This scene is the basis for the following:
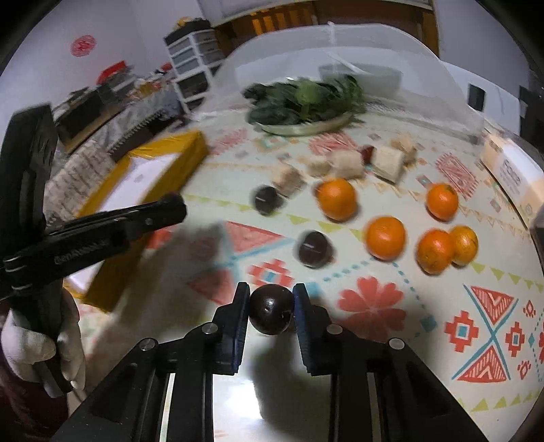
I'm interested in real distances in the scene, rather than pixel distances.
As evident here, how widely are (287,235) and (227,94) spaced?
47.0cm

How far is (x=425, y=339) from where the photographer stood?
0.100 m

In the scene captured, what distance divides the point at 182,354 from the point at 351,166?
0.207 metres

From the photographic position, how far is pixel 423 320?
10.8 centimetres

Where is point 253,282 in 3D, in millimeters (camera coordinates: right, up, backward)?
(-12, -38, -163)

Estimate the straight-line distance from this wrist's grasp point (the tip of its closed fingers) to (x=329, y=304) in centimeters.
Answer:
4.4

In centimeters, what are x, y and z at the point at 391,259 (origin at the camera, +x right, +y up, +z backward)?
(9.7, -2.0, -14.4)

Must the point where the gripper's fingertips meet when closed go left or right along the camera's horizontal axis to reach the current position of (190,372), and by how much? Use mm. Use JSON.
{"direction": "left", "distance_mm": 27}

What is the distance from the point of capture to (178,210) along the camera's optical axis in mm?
166

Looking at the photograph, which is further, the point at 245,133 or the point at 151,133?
the point at 151,133

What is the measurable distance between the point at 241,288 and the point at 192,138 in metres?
0.270

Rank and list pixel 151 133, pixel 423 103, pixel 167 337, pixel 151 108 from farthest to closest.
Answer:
pixel 151 133
pixel 151 108
pixel 423 103
pixel 167 337

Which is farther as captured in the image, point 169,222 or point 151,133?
point 151,133

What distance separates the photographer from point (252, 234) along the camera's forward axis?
19.3 cm

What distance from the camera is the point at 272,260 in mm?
172

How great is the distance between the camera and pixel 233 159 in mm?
290

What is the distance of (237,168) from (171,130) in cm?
41.1

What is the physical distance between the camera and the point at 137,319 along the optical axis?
0.163m

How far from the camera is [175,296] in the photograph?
0.170 metres

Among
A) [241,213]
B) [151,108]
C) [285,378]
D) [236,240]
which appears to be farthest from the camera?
[151,108]

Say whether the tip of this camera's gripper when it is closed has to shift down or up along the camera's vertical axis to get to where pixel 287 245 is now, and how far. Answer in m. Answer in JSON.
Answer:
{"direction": "up", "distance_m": 0.027}

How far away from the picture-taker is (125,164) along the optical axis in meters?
0.372

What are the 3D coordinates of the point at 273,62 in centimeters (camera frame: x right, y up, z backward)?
(1.3, 43.7, -39.5)

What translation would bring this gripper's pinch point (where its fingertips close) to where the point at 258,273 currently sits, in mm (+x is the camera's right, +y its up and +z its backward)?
(-9, 5, -38)

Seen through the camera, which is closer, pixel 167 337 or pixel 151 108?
pixel 167 337

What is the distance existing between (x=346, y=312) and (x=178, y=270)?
0.505ft
